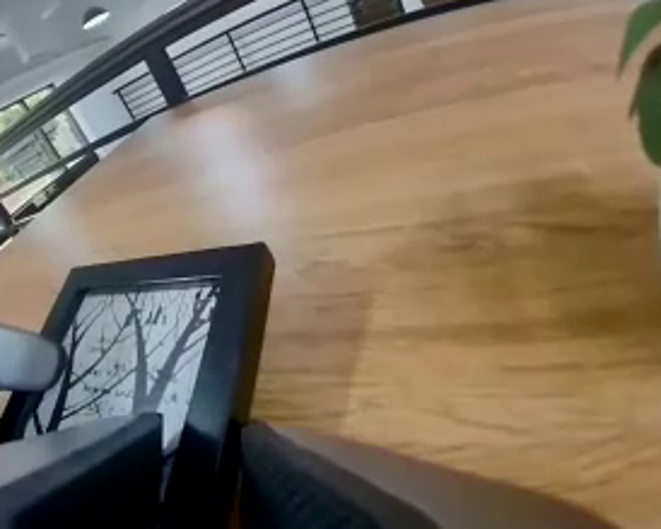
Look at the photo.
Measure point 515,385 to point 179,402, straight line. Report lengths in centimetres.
11 centimetres
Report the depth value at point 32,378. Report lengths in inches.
4 inches
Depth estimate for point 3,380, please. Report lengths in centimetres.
10 centimetres
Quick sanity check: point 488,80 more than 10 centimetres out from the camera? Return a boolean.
true
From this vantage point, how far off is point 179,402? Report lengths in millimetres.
109 millimetres
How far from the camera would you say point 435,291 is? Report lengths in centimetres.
16 centimetres
